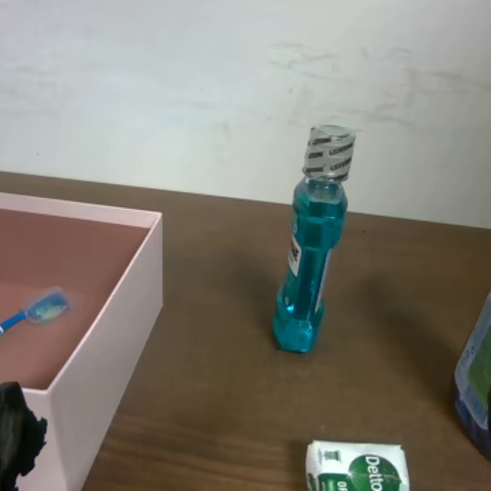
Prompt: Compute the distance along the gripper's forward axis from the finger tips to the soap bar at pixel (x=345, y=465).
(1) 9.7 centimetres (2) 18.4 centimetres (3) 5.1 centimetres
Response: (1) 9.7 centimetres

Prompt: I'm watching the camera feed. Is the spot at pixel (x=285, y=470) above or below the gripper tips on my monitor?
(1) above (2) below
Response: (2) below

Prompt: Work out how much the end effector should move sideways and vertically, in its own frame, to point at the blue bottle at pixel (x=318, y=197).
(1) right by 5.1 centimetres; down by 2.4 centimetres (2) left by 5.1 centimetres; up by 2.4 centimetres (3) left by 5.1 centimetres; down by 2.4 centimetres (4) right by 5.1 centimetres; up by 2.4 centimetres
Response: (1) right by 5.1 centimetres; down by 2.4 centimetres

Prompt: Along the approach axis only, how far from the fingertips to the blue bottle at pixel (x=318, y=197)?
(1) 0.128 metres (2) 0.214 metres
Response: (2) 0.214 metres

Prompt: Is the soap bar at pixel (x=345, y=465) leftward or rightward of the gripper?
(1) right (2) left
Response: (1) right

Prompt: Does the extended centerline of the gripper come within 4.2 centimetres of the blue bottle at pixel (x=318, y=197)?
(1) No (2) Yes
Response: (1) No

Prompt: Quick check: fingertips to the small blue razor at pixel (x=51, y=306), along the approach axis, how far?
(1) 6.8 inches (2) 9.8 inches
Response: (2) 9.8 inches

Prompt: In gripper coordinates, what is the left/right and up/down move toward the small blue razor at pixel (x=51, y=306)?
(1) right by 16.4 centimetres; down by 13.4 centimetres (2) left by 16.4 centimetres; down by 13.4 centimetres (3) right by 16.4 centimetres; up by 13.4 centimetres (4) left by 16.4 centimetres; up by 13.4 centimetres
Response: (2) left by 16.4 centimetres; down by 13.4 centimetres

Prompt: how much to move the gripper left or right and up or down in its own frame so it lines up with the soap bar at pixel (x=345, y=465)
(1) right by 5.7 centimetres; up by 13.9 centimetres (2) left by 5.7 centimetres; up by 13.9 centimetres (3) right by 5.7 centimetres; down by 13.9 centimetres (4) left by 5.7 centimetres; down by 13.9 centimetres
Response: (3) right by 5.7 centimetres; down by 13.9 centimetres

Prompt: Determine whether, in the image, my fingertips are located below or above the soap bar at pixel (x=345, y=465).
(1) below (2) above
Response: (2) above

